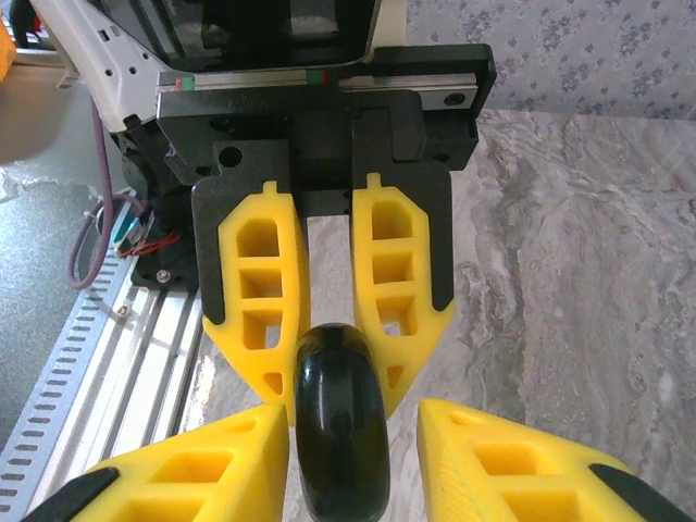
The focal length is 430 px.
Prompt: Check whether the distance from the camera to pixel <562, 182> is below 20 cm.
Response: No

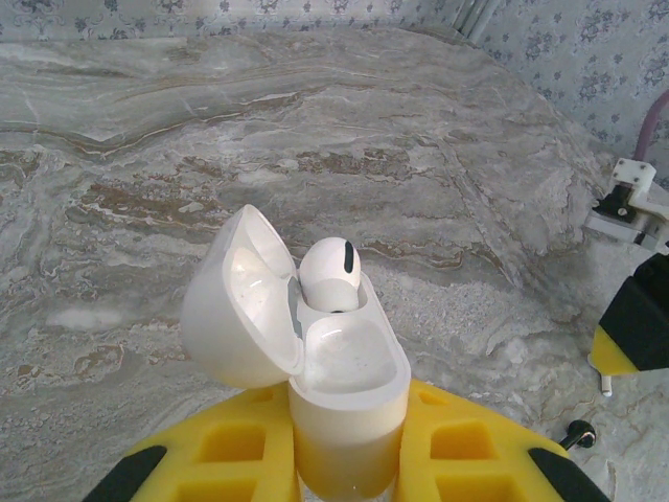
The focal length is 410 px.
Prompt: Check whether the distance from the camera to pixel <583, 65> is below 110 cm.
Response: Yes

